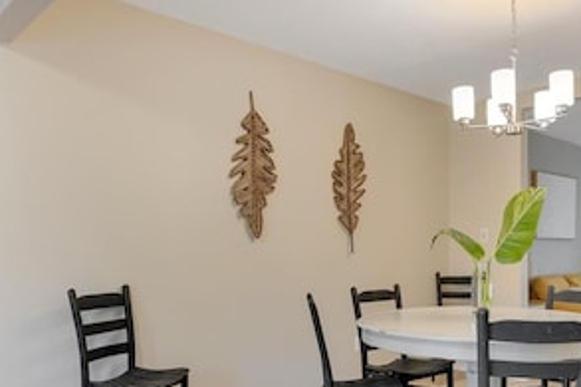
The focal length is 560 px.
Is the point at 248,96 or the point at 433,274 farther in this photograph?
the point at 433,274

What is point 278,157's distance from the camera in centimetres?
408

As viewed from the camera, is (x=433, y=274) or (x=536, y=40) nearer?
(x=536, y=40)

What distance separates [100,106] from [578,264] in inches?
249

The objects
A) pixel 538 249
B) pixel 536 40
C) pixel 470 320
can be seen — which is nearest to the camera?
pixel 470 320

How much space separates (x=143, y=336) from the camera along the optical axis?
11.1ft

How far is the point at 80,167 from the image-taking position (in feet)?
10.7

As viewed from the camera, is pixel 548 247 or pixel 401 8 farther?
pixel 548 247

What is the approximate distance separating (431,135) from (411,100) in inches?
15.8

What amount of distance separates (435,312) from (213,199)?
5.25 ft

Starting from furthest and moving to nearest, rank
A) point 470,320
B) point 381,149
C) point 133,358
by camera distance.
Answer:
point 381,149 > point 133,358 > point 470,320

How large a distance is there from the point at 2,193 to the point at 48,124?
437 millimetres

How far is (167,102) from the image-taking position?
142 inches

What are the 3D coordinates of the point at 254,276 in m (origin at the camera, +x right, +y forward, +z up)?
(-0.23, 3.87, -0.59)

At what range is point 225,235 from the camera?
3756mm

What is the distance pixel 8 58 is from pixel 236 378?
2259 mm

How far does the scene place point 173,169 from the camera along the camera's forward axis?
3585mm

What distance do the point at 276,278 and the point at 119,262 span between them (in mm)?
1118

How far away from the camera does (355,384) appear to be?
262 cm

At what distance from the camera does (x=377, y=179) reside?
15.5ft

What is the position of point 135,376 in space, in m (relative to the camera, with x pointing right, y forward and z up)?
(-0.81, 2.99, -0.98)

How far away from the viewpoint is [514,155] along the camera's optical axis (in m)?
4.91

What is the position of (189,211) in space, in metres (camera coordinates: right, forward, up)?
(-0.62, 3.63, -0.13)
